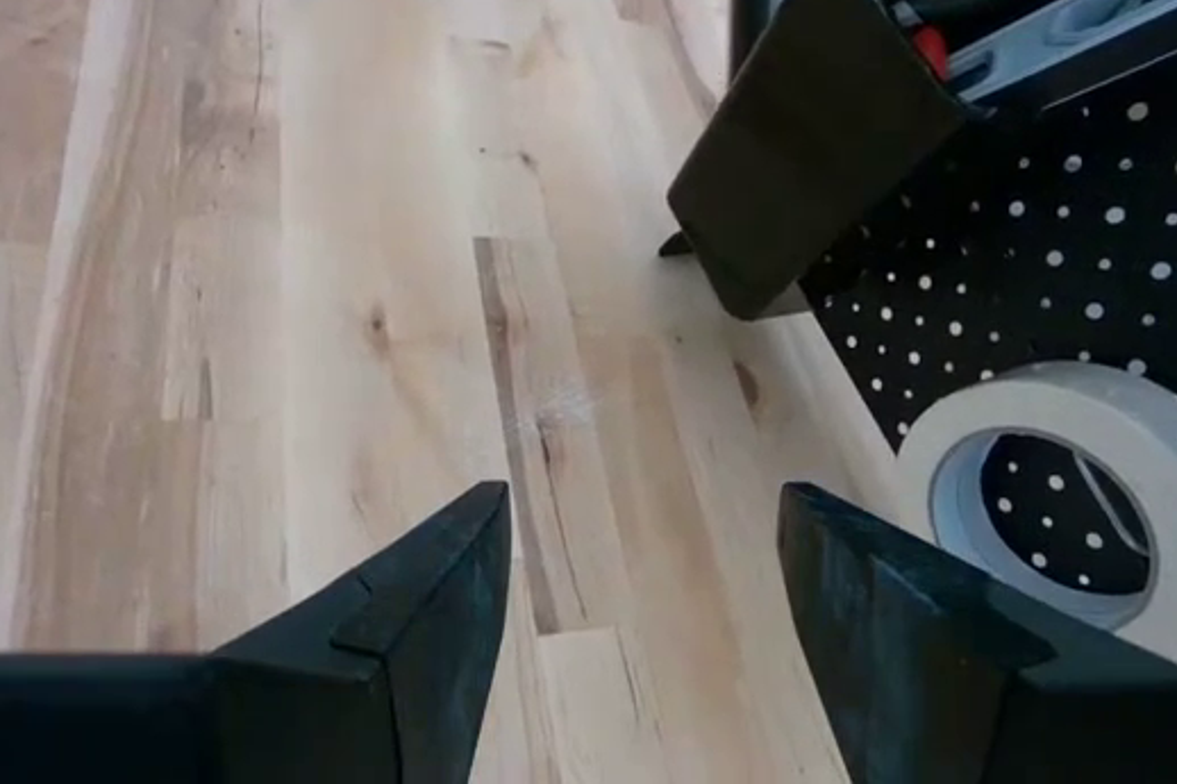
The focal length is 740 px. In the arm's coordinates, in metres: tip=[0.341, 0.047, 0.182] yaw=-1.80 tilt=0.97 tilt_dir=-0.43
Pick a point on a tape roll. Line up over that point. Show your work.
Tape roll: pixel (1073, 501)
Going straight down, the gripper lands at: (461, 712)
Gap right in the image: about 0.213 m
Gap up in the image: about 0.068 m
Image right, in the arm's axes = (cos(yaw), sin(yaw)) = (cos(-1.80), sin(-1.80)) = (-0.227, -0.974)
Image up, in the arm's axes = (-sin(yaw), cos(yaw)) = (0.974, -0.227)
Move = gap right * image right + gap up * image up = 0.213 * (-0.227, -0.974) + 0.068 * (0.974, -0.227) = (0.018, -0.223) m
Target = tip + move = (0.341, 0.047) + (0.018, -0.223) = (0.359, -0.176) m
Distance to move = sqrt(0.018^2 + (-0.223)^2) = 0.224 m
Already lined up (within 0.02 m)? 0.224 >= 0.02, so no
